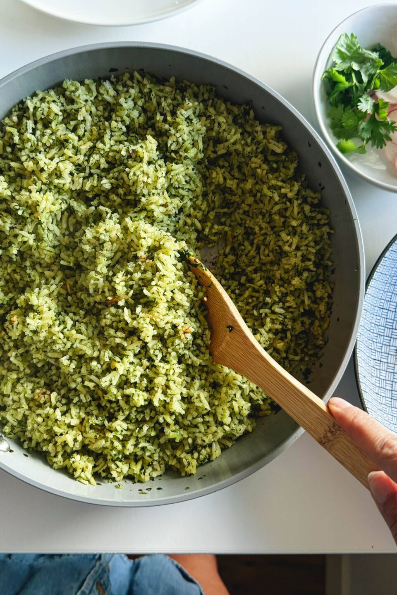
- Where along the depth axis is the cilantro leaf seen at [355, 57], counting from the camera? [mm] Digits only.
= 501
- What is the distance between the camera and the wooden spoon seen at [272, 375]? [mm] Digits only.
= 461
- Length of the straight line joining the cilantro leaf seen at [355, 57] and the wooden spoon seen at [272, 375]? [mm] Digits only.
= 223
